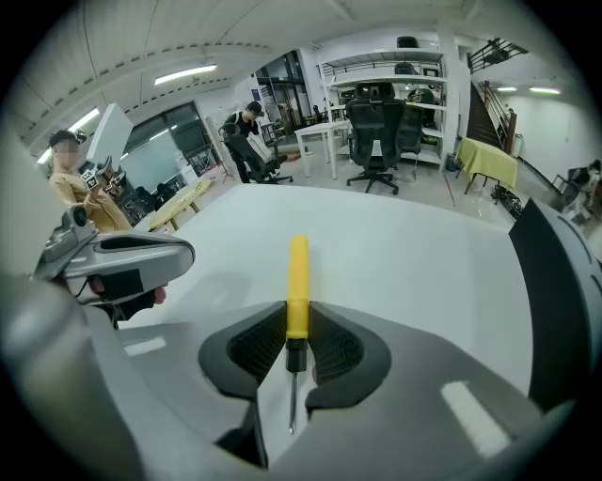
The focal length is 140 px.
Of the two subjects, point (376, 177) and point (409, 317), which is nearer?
point (409, 317)

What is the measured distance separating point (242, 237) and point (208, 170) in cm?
470.6

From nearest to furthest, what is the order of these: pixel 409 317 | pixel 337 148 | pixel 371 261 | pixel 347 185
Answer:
1. pixel 409 317
2. pixel 371 261
3. pixel 347 185
4. pixel 337 148

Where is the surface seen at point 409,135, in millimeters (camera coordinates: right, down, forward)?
(1344, -1212, 1256)

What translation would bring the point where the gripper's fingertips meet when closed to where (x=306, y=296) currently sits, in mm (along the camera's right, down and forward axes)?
(13, -4, 2)

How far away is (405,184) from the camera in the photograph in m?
1.560

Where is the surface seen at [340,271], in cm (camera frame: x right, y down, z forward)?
(4.4, 4.0, 14.8)

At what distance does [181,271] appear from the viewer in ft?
0.335

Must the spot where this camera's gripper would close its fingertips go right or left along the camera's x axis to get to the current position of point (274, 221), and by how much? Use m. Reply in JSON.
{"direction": "left", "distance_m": 0.036}

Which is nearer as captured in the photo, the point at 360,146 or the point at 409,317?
the point at 409,317

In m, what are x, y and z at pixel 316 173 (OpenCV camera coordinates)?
(0.299, -1.072, 2.338)

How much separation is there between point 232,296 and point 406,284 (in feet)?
0.640

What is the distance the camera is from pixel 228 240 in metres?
0.240

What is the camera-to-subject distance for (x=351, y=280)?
13.8 centimetres

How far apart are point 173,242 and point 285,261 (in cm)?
12.4

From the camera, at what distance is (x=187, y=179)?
2999 millimetres

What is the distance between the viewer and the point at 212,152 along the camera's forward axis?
3713 millimetres

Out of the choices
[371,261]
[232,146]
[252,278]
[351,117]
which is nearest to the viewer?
[371,261]

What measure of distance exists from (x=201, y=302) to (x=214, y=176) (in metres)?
4.599

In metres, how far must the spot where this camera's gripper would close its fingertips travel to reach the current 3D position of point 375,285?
0.085

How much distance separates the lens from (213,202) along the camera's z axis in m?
0.379

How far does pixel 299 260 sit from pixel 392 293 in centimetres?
9.5

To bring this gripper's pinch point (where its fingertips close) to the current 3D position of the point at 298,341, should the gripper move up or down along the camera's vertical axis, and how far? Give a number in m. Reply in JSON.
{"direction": "down", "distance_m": 0.027}

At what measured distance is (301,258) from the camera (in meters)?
0.122

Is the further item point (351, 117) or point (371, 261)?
point (351, 117)

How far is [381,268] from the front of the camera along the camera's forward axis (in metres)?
0.137

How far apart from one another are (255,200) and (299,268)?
0.811ft
